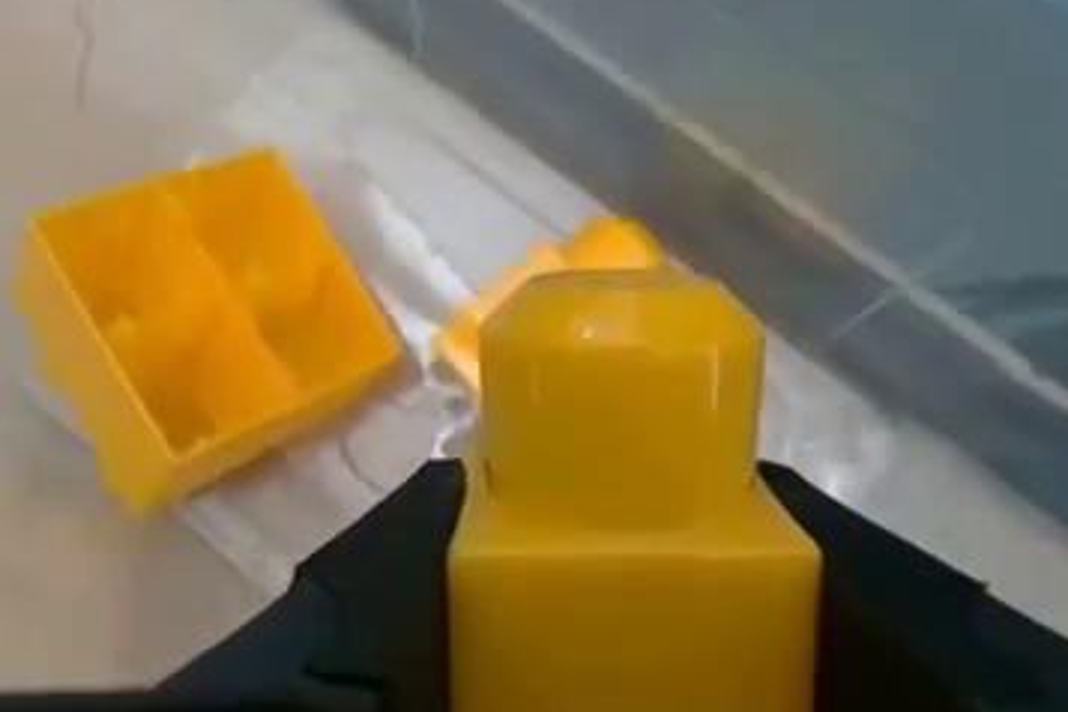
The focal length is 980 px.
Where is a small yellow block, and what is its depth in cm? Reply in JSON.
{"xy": [189, 294], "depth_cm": 22.7}
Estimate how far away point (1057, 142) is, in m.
0.28
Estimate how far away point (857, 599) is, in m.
0.08
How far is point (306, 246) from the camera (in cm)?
24.2
